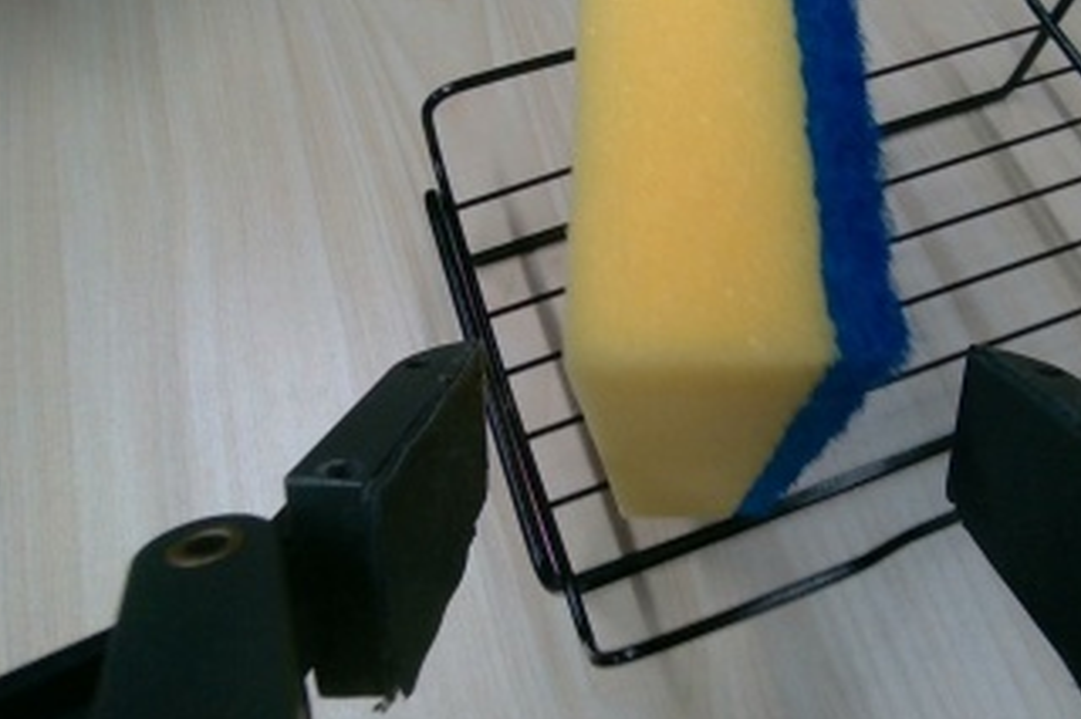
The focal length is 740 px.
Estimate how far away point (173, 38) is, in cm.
27.7
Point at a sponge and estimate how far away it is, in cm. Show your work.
Pixel: (734, 325)
Opposite edges: (572, 222), (883, 222)
Size in the image = 883 - 572 = 311 px
Actual size ≈ 3.2 cm
Depth = focal length × actual size / size in the image = 740 × 3.2 / 311 = 7.6 cm
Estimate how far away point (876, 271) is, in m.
0.073
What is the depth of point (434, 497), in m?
0.079
